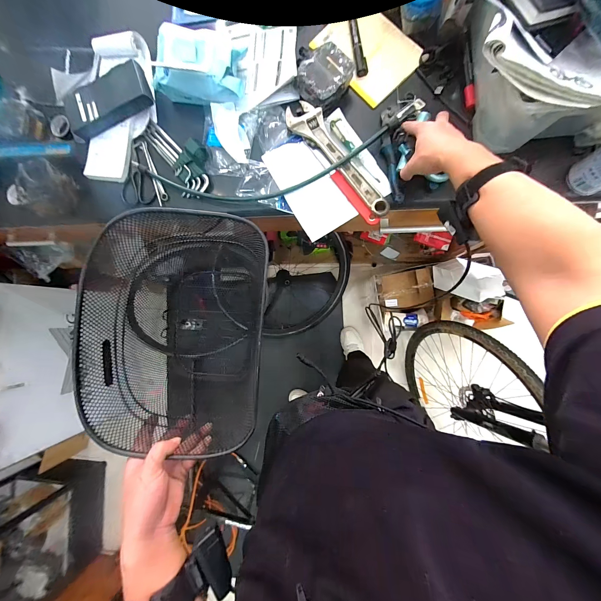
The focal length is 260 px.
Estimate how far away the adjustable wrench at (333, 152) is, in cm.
52.1
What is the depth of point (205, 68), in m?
0.52
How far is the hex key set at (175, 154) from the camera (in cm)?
58.9
